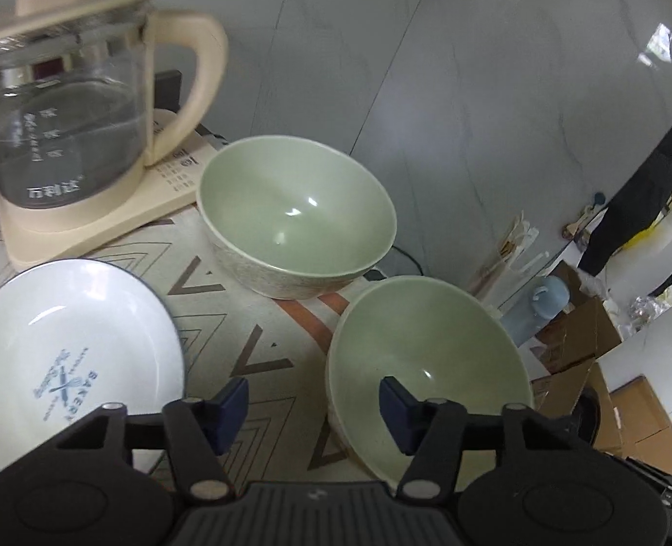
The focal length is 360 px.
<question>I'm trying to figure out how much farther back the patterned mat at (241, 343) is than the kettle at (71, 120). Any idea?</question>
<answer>7.9 cm</answer>
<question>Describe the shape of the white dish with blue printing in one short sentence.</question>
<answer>It is round with a shallow, flat center.</answer>
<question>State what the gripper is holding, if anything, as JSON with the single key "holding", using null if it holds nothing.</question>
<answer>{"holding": null}</answer>
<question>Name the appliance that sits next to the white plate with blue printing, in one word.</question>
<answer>Kettle</answer>
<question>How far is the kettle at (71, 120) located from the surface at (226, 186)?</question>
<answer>13.5 cm</answer>
